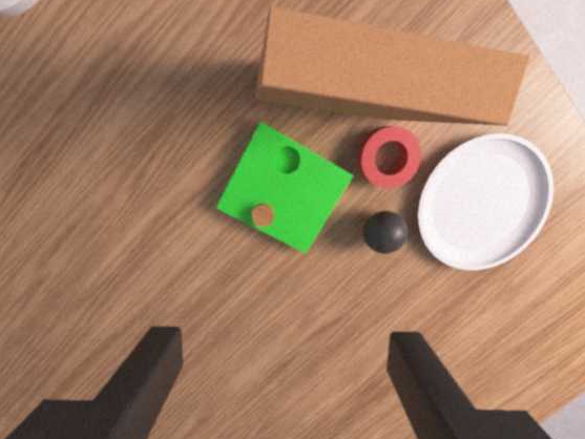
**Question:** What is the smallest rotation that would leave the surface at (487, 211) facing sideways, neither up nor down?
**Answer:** 90°

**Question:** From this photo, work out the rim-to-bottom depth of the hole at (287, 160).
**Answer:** 0.8 centimetres

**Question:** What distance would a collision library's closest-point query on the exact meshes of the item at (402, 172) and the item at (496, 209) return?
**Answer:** 1.9 centimetres

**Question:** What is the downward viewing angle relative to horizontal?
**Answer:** 73°

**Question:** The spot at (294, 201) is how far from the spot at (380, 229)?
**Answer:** 8.5 centimetres

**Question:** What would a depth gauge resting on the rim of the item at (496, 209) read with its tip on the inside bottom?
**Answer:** 0.9 centimetres

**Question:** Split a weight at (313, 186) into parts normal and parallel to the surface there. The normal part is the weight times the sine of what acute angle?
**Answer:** 90°

